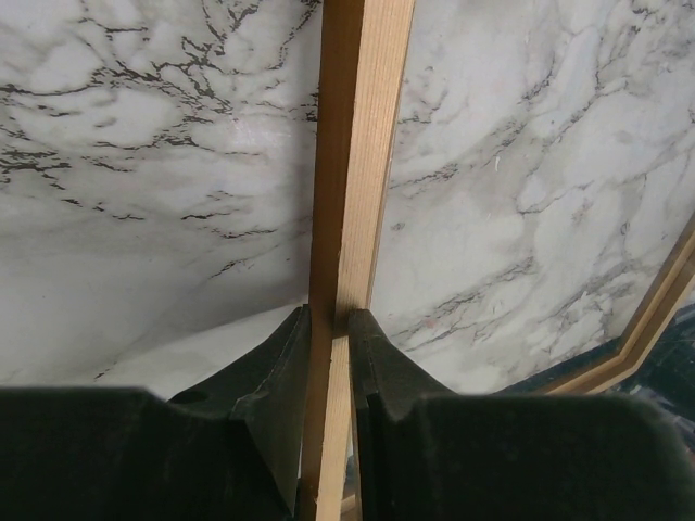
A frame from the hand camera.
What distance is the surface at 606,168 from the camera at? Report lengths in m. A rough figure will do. 0.22 meters
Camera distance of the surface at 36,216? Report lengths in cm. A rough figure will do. 10 centimeters
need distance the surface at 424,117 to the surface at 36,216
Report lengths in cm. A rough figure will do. 12 centimeters
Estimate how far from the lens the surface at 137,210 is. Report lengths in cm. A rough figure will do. 11 centimeters
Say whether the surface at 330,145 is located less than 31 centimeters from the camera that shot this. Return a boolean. True
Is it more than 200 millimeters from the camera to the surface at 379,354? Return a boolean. False
